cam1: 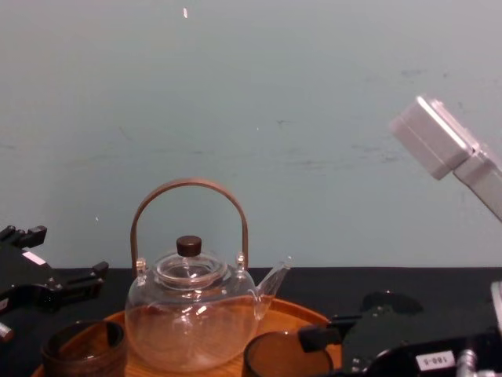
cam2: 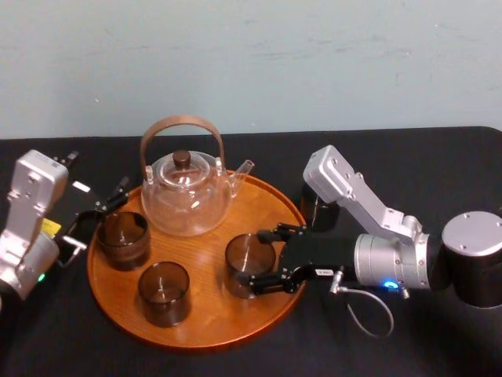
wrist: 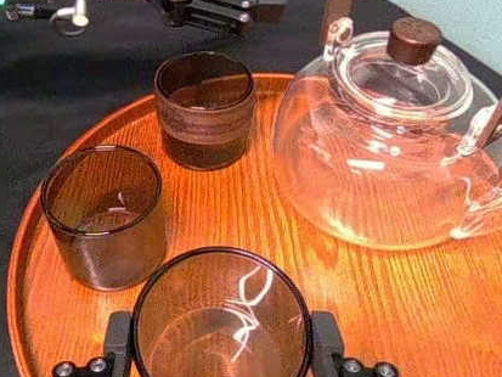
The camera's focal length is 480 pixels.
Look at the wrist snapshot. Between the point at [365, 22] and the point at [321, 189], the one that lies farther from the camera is the point at [365, 22].
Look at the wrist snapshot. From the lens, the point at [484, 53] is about 474 millimetres away.
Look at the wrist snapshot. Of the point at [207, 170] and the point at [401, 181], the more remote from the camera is the point at [207, 170].
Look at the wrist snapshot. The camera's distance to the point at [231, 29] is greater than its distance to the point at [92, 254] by 62 millimetres.
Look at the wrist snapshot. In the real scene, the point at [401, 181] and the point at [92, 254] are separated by 172 millimetres, point to point.
